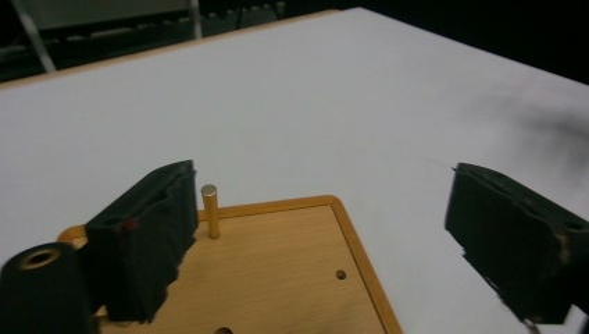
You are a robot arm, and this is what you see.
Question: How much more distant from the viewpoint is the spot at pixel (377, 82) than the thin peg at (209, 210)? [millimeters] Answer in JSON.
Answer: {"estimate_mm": 234}

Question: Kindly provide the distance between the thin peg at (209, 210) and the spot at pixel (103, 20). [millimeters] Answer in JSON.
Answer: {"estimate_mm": 1833}

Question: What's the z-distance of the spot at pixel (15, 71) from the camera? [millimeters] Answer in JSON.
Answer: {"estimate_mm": 1440}

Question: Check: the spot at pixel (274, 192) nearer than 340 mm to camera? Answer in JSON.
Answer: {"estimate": true}

